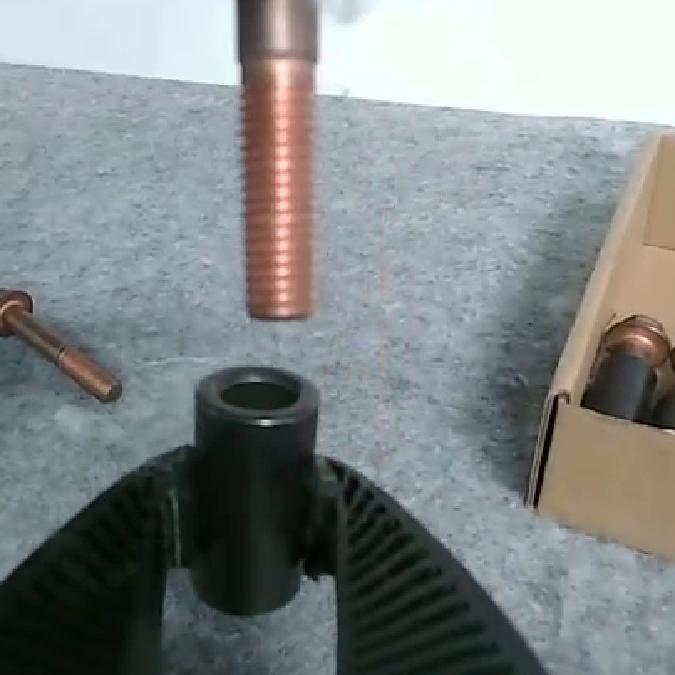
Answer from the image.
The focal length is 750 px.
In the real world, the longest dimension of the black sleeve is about 0.039 m.
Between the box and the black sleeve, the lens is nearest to the black sleeve.
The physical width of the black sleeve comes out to 0.019 m.
